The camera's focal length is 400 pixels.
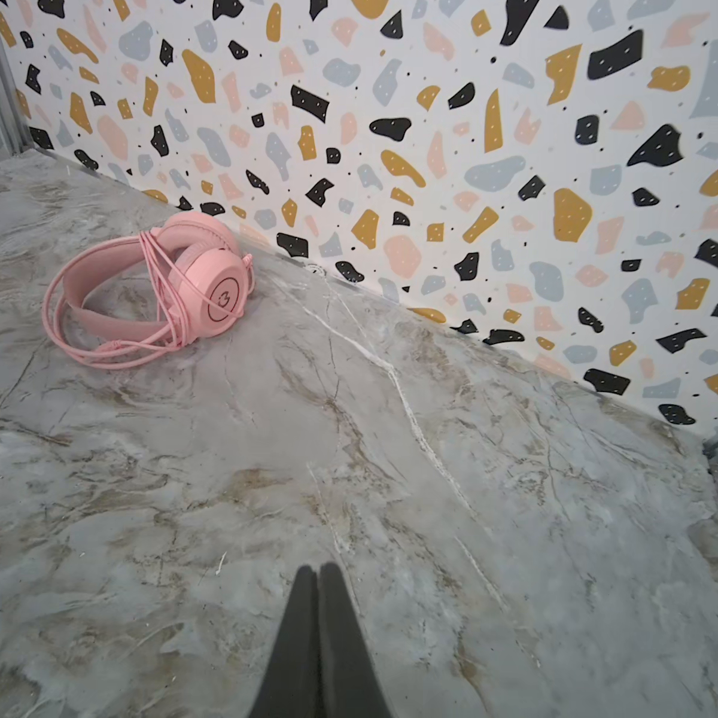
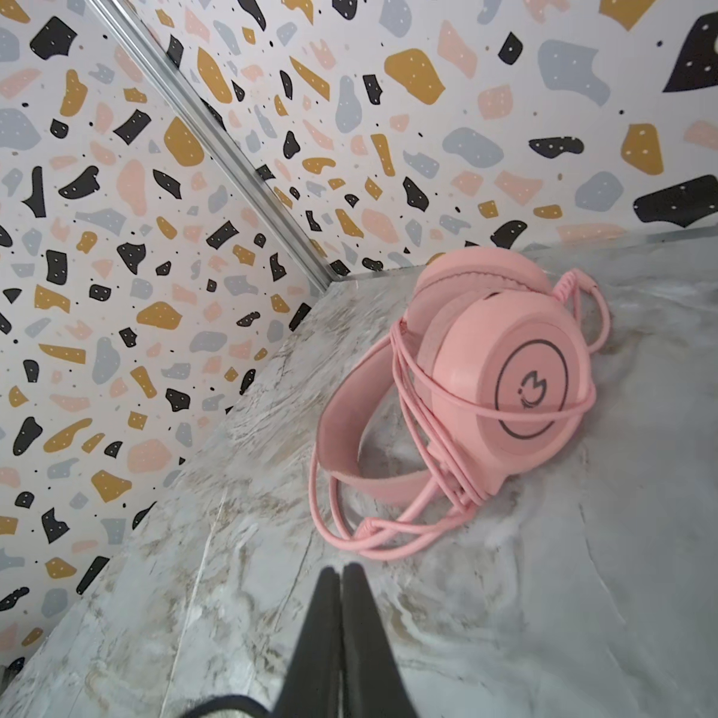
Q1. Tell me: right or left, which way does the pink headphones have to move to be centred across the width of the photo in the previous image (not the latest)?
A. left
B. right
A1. B.

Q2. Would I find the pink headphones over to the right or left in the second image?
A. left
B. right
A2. B.

